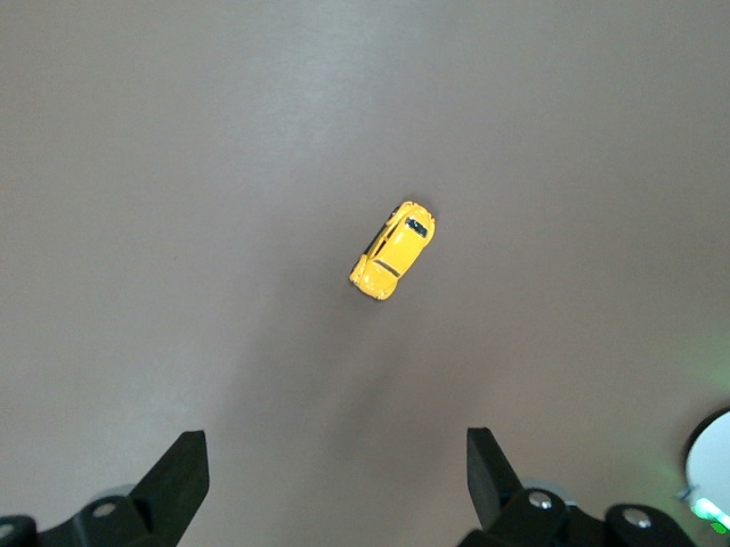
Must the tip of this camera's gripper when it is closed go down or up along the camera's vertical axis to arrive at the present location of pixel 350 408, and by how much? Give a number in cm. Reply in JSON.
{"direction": "down", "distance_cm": 9.7}

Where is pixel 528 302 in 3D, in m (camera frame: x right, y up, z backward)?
(0.185, -0.031, -0.506)

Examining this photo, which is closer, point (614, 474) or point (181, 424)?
point (181, 424)

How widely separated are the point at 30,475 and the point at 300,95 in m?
0.521

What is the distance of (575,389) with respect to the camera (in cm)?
54.0

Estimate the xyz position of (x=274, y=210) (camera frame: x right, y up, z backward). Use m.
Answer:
(-0.096, 0.067, -0.453)

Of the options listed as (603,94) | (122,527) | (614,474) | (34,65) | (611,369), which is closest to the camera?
(122,527)

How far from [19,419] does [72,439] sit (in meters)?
0.057

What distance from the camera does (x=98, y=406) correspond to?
19.19 inches

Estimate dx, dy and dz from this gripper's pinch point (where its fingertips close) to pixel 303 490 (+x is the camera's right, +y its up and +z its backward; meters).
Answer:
(-0.067, -0.205, -0.376)

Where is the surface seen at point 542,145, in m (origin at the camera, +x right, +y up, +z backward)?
(0.184, 0.137, -0.463)

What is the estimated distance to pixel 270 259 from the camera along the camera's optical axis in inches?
18.33

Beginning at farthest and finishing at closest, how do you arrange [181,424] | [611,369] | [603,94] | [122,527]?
[611,369]
[181,424]
[603,94]
[122,527]

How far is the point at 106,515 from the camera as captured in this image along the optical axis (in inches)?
3.96

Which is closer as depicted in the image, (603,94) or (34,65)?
(34,65)

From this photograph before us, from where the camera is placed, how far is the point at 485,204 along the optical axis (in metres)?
0.473

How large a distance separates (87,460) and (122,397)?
0.094 metres

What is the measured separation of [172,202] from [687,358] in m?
0.629

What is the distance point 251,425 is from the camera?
1.675 feet

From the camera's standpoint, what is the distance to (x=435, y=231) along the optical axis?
476 millimetres

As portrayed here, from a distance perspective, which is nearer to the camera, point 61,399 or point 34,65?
point 34,65

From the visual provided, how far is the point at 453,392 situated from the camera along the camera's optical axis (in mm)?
525

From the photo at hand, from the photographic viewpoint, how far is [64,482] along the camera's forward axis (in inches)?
19.93

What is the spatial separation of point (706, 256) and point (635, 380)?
0.552ft

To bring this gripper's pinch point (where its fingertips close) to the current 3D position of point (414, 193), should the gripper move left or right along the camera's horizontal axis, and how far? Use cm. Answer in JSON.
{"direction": "right", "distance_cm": 6.0}

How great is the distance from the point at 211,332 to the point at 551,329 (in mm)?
387

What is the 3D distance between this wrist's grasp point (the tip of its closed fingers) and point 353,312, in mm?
326
